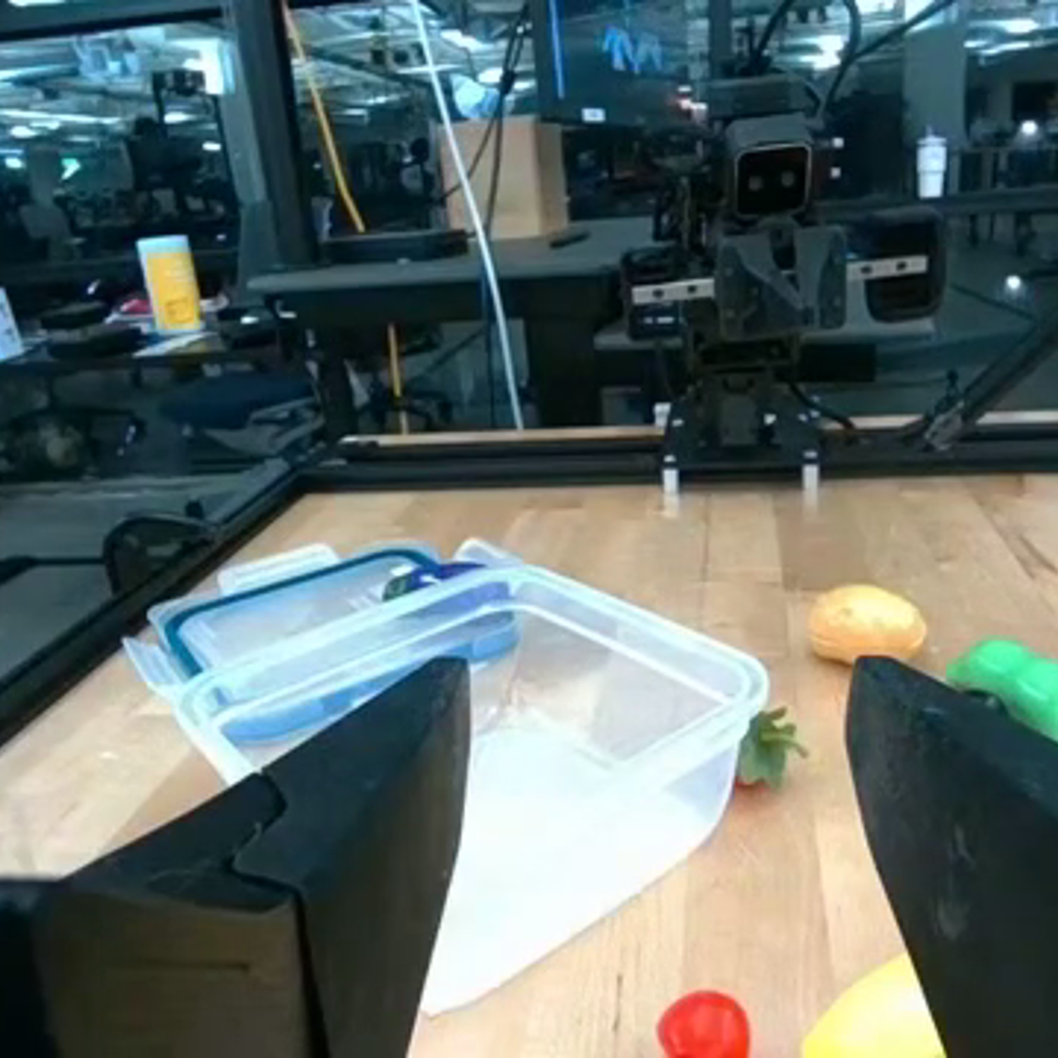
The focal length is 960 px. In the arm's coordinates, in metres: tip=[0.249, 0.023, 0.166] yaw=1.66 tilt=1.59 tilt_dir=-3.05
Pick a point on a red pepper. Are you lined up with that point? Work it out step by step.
Red pepper: pixel (692, 1018)
Going straight down, the gripper lands: below the picture
Gap right in the picture ≈ 0.010 m
Gap up in the picture ≈ 0.104 m
Picture right, in the arm's axes = (cos(yaw), sin(yaw)) = (cos(1.66), sin(1.66)) = (-0.089, 0.996)
Picture up, in the arm's axes = (-sin(yaw), cos(yaw)) = (-0.996, -0.089)
Move = gap right × picture right + gap up × picture up = 0.010 × (-0.089, 0.996) + 0.104 × (-0.996, -0.089) = (-0.104, 0.001) m
Goal = tip + move = (0.249, 0.023) + (-0.104, 0.001) = (0.145, 0.024) m
Distance to move = √((-0.104)² + 0.001²) = 0.104 m
Lined up (within 0.02 m)? 0.104 ≥ 0.02, so no
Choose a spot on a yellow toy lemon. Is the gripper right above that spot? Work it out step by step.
Yellow toy lemon: pixel (868, 621)
Going straight down, the gripper lands: below the picture
Gap right in the picture ≈ 0.117 m
Gap up in the picture ≈ 0.316 m
Picture right, in the arm's axes = (cos(yaw), sin(yaw)) = (cos(1.66), sin(1.66)) = (-0.089, 0.996)
Picture up, in the arm's axes = (-sin(yaw), cos(yaw)) = (-0.996, -0.089)
Move = gap right × picture right + gap up × picture up = 0.117 × (-0.089, 0.996) + 0.316 × (-0.996, -0.089) = (-0.325, 0.088) m
Goal = tip + move = (0.249, 0.023) + (-0.325, 0.088) = (-0.076, 0.111) m
Distance to move = √((-0.325)² + 0.088²) = 0.337 m
Lined up (within 0.02 m)? 0.337 ≥ 0.02, so no
